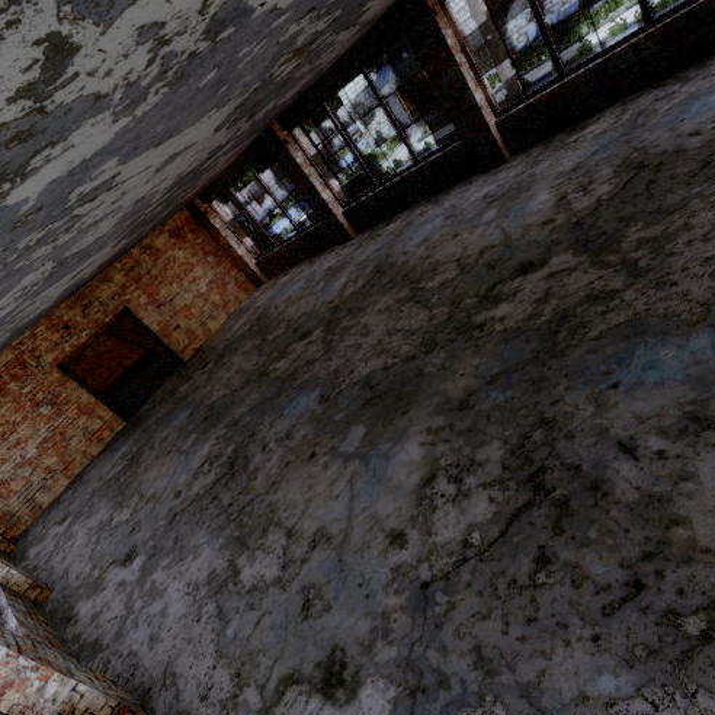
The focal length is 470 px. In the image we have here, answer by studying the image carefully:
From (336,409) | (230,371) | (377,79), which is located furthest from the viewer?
(377,79)

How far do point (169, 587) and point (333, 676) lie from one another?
2.87m

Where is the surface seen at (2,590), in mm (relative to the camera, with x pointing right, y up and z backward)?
(-4763, -3146, -6225)

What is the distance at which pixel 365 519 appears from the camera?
3882mm

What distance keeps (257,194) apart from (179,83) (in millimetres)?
47145

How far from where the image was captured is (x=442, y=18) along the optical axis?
8.10 metres

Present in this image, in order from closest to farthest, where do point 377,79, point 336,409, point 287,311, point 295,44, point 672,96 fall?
point 295,44, point 336,409, point 672,96, point 287,311, point 377,79

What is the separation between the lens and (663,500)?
2.48m

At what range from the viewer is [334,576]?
11.8 feet

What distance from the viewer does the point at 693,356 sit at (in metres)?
3.07

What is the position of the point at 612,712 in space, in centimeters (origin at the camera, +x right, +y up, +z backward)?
(113, -157, -193)

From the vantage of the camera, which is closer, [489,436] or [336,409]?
[489,436]

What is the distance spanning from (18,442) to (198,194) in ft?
26.7

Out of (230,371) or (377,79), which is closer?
(230,371)

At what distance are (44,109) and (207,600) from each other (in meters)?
4.15

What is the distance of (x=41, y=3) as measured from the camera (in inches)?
54.7

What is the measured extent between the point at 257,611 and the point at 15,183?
3.45 m

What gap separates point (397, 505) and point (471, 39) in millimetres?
28898

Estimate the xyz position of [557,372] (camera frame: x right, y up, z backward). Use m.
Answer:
(1.65, -0.13, -3.78)

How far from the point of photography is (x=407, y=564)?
324 cm

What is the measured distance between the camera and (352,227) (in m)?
12.3

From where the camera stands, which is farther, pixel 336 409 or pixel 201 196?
pixel 201 196

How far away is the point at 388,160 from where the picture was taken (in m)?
27.9
